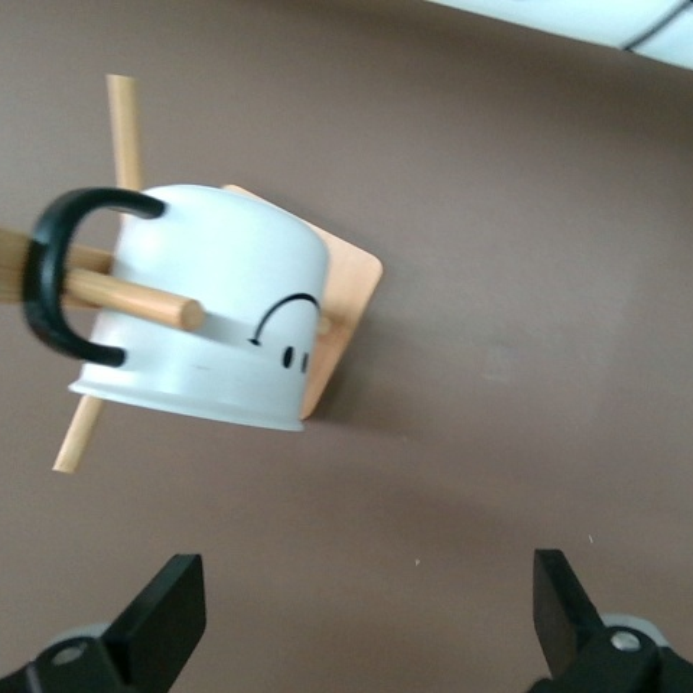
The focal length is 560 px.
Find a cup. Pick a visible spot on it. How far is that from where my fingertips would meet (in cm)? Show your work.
Where the fingertips would meet: at (372, 564), depth ≈ 16.4 cm
Cup: at (215, 246), depth ≈ 21.1 cm
Ahead = object depth − fingertip depth = 21.1 − 16.4 = 4.7 cm
Right of the fingertips ≈ -6.2 cm
Down from the fingertips ≈ -10.3 cm
Total distance = √(ahead² + right² + down²) = √(4.7² + (-6.2)² + (-10.3)²) = 12.9 cm
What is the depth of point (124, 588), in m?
0.521
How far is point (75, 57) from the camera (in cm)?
50.9
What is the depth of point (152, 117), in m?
0.506
